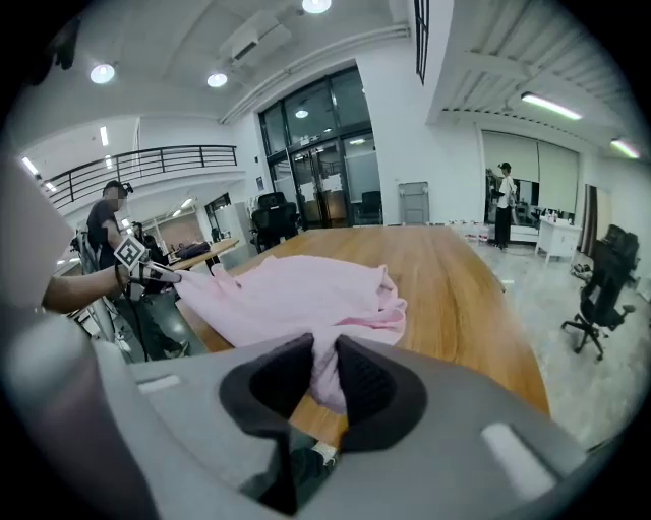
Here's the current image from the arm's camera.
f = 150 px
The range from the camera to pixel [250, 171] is 4592 mm.
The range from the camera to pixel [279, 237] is 1779 mm.
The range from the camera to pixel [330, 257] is 613 mm.
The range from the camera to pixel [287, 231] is 1813 mm.
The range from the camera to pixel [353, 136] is 3302 mm.
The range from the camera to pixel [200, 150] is 3372 mm.
